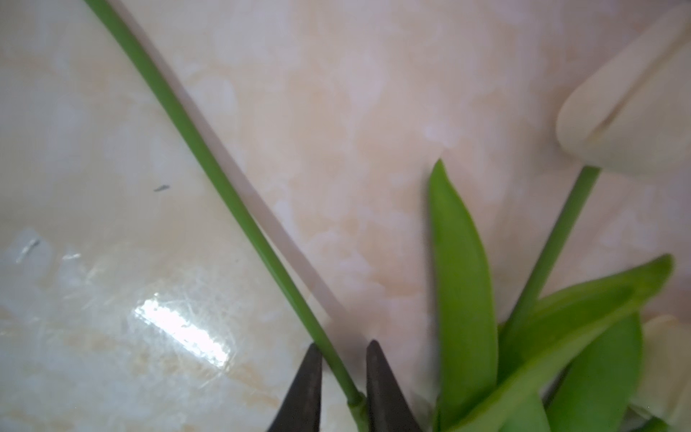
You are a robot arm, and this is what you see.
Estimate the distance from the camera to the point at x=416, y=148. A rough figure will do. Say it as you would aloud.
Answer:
eighty-six millimetres
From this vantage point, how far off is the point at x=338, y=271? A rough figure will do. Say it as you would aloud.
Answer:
ninety-one millimetres
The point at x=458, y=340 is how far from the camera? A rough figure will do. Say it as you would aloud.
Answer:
eighty-four millimetres
